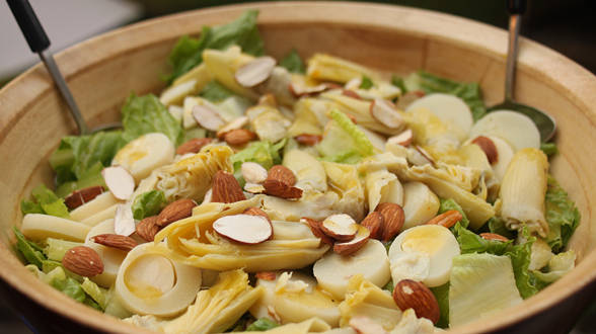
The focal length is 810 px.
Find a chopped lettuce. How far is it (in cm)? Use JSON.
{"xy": [216, 40], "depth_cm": 44.7}
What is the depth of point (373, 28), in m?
0.450
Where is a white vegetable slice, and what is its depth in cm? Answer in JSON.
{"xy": [156, 281], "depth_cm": 30.6}
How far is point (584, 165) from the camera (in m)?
0.351
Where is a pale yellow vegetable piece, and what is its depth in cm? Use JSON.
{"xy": [294, 300], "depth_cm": 29.5}
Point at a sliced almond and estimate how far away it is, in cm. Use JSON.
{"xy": [243, 228], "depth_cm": 30.6}
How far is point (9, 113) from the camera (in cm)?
35.8
